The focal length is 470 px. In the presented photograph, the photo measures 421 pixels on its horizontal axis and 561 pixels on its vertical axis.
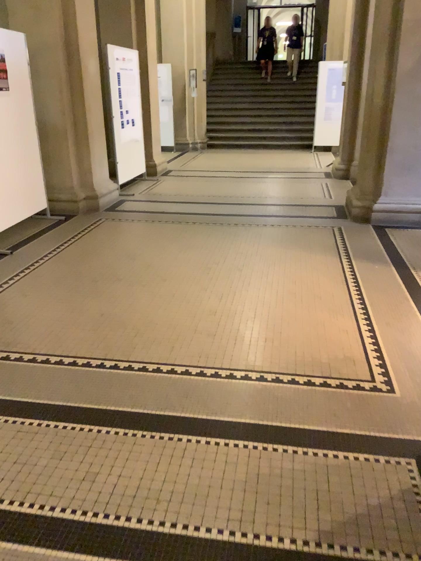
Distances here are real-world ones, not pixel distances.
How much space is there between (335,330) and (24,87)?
3.94 meters

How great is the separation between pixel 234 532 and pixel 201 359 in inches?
44.0

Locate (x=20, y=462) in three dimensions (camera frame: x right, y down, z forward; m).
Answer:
(-0.76, 0.75, 1.88)

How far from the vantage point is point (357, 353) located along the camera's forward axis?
8.63ft

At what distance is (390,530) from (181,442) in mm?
839

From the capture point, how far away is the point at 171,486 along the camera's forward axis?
176 cm

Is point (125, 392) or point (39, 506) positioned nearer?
point (39, 506)

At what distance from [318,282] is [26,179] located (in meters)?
3.21

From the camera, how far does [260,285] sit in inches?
139

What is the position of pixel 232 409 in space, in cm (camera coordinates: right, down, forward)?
(11, 63, 218)

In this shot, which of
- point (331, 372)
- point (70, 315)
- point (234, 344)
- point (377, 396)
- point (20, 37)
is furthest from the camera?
point (20, 37)

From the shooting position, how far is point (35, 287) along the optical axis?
3590 mm

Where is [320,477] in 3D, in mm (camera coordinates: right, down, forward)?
(422, 776, 1789)

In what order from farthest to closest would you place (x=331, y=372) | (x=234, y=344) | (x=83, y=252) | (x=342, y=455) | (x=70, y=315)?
(x=83, y=252), (x=70, y=315), (x=234, y=344), (x=331, y=372), (x=342, y=455)

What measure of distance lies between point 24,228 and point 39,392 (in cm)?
300

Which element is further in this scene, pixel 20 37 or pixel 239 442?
pixel 20 37

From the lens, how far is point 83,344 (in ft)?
9.10

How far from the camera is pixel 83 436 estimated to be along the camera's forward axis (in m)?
2.02

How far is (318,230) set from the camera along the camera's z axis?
481 cm

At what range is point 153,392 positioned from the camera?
2316 mm

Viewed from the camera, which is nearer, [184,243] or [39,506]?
[39,506]

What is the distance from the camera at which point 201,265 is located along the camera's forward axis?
13.0 ft

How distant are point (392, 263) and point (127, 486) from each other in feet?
9.80
